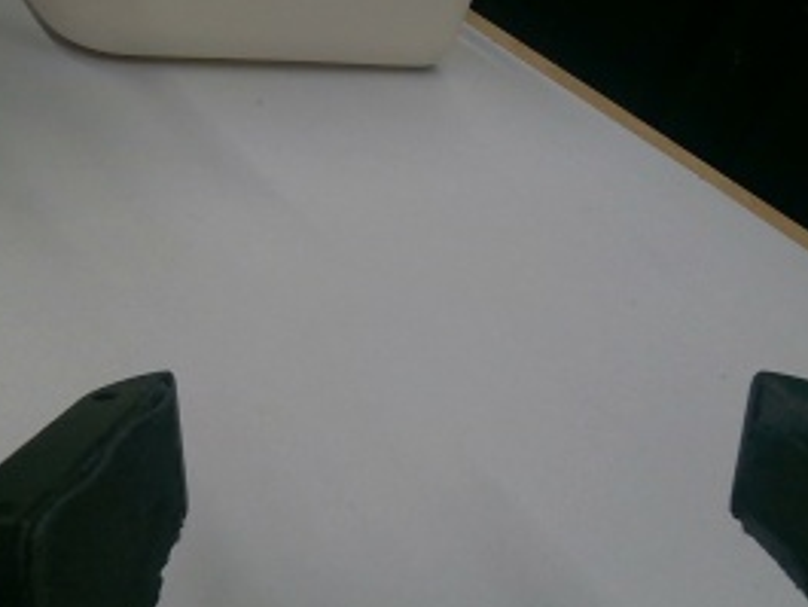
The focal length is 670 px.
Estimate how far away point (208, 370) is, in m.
0.19
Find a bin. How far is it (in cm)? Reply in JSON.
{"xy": [251, 28], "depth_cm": 33.0}
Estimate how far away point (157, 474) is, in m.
0.08
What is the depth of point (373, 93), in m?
0.37
